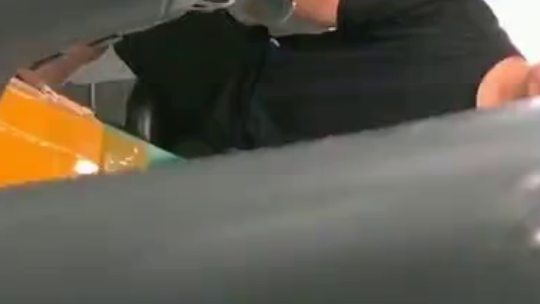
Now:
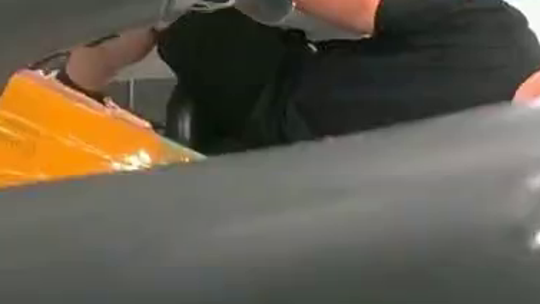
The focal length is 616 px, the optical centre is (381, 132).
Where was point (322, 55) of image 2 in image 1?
[286, 50]
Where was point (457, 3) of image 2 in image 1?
out of view
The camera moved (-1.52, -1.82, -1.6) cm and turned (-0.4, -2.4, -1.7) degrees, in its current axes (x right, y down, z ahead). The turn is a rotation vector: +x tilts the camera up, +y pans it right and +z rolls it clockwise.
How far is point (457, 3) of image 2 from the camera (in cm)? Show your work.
In image 1: out of view, so can't triangulate
Depth by eye ~ 118.3 cm
